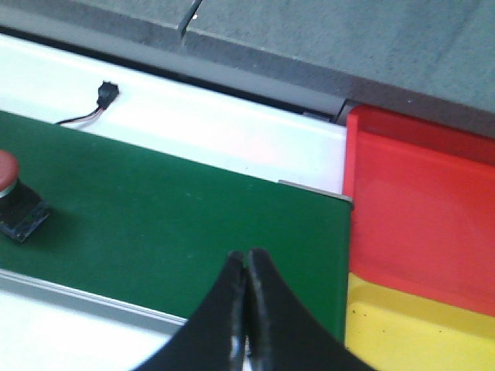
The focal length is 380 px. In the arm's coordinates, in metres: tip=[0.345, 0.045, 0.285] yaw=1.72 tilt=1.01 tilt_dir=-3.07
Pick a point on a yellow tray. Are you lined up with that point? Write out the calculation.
Yellow tray: at (397, 331)
Going straight down, the gripper lands: below the picture
Offset right in the picture ~ 0.174 m
Offset up in the picture ~ 0.059 m
Picture right, in the arm's axes = (cos(yaw), sin(yaw)) = (cos(1.72), sin(1.72)) = (-0.149, 0.989)
Picture up, in the arm's axes = (-sin(yaw), cos(yaw)) = (-0.989, -0.149)
Move = offset right * picture right + offset up * picture up = 0.174 * (-0.149, 0.989) + 0.059 * (-0.989, -0.149) = (-0.084, 0.163) m
New position = tip + move = (0.345, 0.045) + (-0.084, 0.163) = (0.261, 0.208) m
Length of the move = sqrt((-0.084)**2 + 0.163**2) = 0.183 m
Lined up (within 0.02 m)? 0.183 >= 0.02, so no
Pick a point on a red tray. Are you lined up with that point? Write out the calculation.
Red tray: at (420, 177)
Going straight down, the gripper lands: below the picture
Offset right in the picture ~ 0.253 m
Offset up in the picture ~ 0.252 m
Picture right, in the arm's axes = (cos(yaw), sin(yaw)) = (cos(1.72), sin(1.72)) = (-0.149, 0.989)
Picture up, in the arm's axes = (-sin(yaw), cos(yaw)) = (-0.989, -0.149)
Move = offset right * picture right + offset up * picture up = 0.253 * (-0.149, 0.989) + 0.252 * (-0.989, -0.149) = (-0.287, 0.213) m
New position = tip + move = (0.345, 0.045) + (-0.287, 0.213) = (0.058, 0.258) m
Length of the move = sqrt((-0.287)**2 + 0.213**2) = 0.357 m
Lined up (within 0.02 m)? 0.357 >= 0.02, so no
